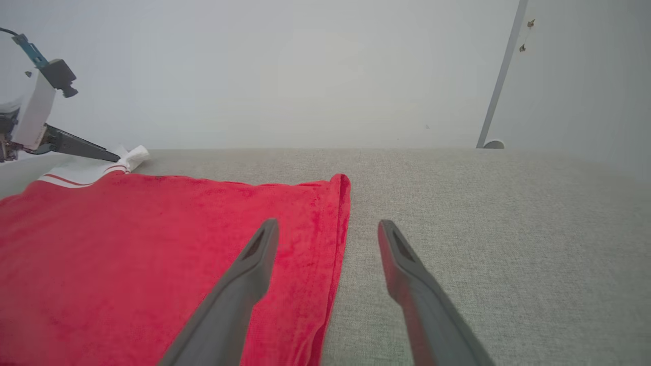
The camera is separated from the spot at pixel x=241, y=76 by 0.47 meters.
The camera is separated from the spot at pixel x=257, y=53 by 0.44 meters.
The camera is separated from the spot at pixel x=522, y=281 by 0.17 meters.
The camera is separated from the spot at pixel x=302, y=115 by 0.50 meters.
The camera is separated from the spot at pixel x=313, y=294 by 0.17 meters.
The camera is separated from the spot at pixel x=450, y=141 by 0.49 meters.
